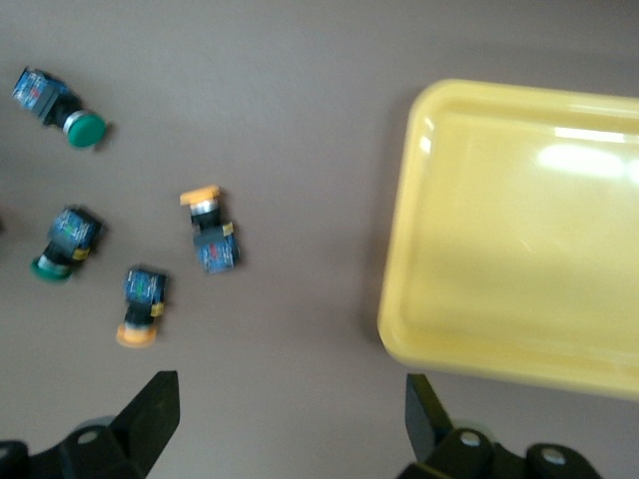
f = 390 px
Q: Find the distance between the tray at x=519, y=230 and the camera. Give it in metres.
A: 0.371 m.
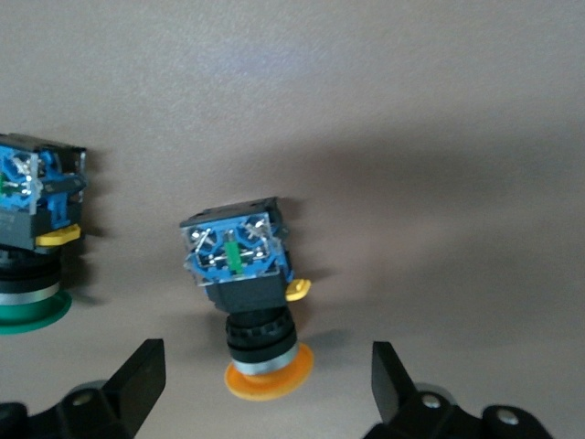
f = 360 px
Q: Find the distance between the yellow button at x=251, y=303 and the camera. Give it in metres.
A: 0.134 m.
